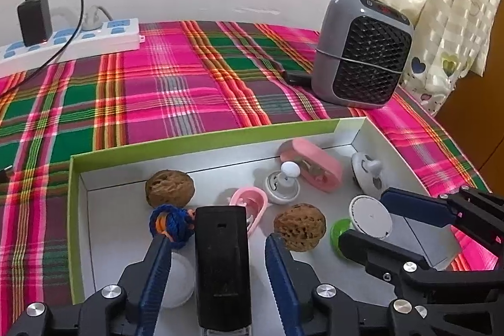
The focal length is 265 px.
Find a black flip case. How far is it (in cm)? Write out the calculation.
Location: (222, 264)
Endpoints: (195, 272), (249, 270)
Apparent size = √((249 - 195)² + (272 - 270)²) = 54 px
Physical size ≈ 2.4 cm
Depth = focal length · physical size / apparent size = 265 · 2.4 / 54 = 11.8 cm
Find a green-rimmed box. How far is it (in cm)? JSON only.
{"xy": [76, 207], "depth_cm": 13.2}
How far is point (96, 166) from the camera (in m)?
0.153
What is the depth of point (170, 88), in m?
0.260
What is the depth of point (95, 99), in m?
0.237
